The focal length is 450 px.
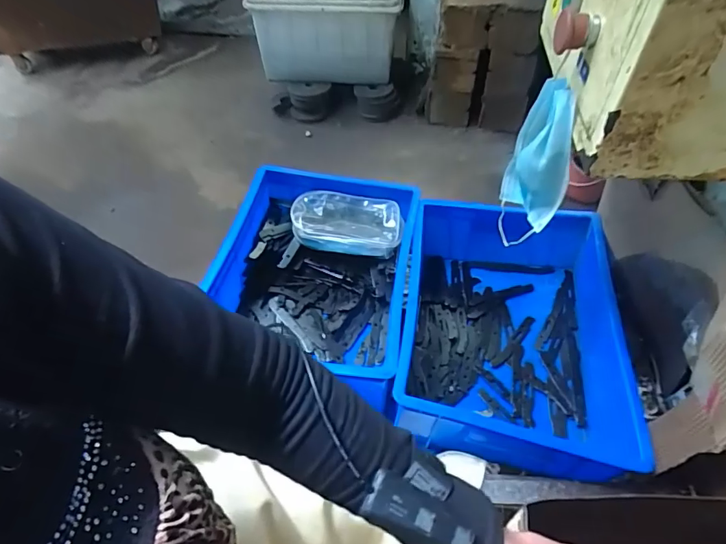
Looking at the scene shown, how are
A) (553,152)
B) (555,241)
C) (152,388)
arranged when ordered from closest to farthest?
(152,388)
(553,152)
(555,241)

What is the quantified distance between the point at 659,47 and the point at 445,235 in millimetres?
534

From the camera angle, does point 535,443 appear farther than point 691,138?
Yes

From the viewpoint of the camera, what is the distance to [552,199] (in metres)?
0.532

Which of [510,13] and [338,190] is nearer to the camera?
[338,190]

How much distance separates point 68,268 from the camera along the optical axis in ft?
0.711

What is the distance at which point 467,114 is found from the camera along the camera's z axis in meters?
2.151

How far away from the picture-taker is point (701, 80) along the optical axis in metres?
0.345

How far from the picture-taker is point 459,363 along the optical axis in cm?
73.4

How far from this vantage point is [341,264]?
0.831 m

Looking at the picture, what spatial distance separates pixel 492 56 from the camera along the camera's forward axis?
1901 millimetres

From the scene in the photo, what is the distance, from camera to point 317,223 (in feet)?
2.608

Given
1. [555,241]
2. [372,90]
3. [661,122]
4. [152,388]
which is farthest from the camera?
[372,90]

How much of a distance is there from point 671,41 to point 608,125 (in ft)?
0.235

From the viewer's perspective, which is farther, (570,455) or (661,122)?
(570,455)

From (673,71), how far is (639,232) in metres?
0.347

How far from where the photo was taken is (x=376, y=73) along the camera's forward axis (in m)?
2.027

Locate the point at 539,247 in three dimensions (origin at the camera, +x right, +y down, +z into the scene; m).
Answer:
(0.318, -0.045, 0.820)

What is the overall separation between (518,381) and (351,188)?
1.422ft

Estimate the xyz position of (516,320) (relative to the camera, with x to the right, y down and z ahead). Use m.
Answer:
(0.270, 0.086, 0.798)

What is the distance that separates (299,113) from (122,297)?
2.161m

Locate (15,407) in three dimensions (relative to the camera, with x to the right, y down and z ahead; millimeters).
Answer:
(-140, 55, 184)

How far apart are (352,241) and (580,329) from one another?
1.344 feet
